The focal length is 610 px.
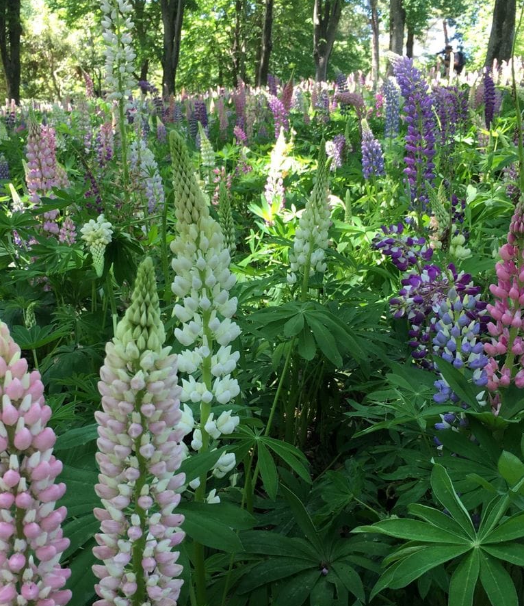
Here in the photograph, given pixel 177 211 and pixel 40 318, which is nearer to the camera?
pixel 177 211

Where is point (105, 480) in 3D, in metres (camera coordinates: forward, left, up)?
(0.98, 0.25, -0.28)

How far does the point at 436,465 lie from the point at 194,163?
17.8ft

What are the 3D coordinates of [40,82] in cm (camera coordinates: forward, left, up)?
(4780, 1762, 1758)

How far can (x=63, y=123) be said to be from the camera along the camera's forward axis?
8.27 meters

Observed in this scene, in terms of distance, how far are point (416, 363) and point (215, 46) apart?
36329mm

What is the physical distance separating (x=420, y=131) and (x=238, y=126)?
4310 mm

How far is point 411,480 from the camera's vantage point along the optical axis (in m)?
2.32

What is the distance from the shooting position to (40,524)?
3.03ft

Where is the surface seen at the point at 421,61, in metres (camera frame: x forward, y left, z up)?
(5.45, -1.45, 2.20)

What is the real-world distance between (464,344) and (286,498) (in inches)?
29.1

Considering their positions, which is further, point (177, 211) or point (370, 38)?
point (370, 38)

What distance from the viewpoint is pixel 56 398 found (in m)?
2.00

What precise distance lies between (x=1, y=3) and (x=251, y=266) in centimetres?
2022

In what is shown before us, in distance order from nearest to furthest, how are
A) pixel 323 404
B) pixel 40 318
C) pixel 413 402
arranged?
pixel 413 402 → pixel 323 404 → pixel 40 318

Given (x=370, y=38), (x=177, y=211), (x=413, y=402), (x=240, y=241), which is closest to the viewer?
(x=177, y=211)

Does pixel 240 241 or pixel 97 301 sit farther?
pixel 240 241

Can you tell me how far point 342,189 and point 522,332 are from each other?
379 centimetres

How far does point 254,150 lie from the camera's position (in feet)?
25.2

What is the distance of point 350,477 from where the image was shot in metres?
2.08

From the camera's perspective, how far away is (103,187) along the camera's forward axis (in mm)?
4354

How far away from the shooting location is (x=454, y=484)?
1.63 m

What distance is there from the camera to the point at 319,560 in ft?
5.50
